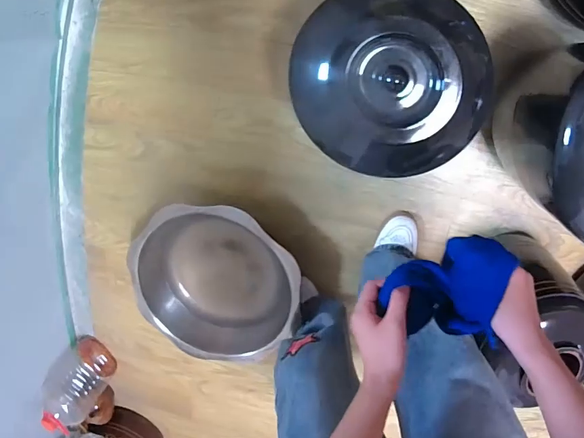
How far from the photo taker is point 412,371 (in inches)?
22.34

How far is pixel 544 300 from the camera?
0.637 metres

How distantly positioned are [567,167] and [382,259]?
0.449 m

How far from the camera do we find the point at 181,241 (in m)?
0.977

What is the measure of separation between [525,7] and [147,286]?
106.7 centimetres

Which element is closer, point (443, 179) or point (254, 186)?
point (443, 179)

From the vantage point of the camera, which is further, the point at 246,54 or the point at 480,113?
the point at 246,54

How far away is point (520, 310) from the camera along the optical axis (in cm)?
35.5

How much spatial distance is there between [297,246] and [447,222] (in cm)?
34.9

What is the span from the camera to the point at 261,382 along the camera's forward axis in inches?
41.38

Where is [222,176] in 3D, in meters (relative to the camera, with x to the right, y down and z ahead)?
(-0.160, -0.096, 0.943)

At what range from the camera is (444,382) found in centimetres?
52.7

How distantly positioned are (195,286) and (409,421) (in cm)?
62.7

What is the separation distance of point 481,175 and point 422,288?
20.08 inches

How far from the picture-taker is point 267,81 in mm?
869

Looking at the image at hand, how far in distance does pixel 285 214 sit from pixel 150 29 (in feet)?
1.744

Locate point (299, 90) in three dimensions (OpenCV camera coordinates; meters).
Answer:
(0.007, -0.175, 0.552)

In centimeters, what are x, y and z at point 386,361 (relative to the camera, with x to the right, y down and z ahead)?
(9.1, 14.2, 39.1)

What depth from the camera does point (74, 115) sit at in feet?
2.941

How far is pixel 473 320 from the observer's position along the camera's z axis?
399mm

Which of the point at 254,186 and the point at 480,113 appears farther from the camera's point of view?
the point at 254,186
